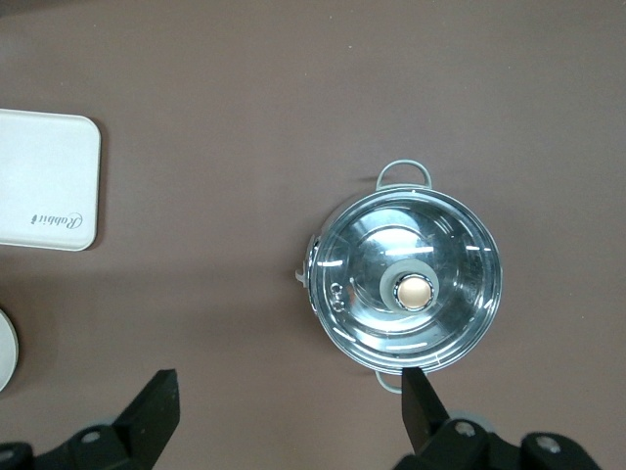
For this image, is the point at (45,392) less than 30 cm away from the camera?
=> no
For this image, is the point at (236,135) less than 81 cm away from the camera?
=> yes
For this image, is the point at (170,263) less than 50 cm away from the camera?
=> no
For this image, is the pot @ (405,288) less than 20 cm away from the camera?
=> no
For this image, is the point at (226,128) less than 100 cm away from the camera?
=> yes
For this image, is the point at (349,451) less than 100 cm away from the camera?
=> yes
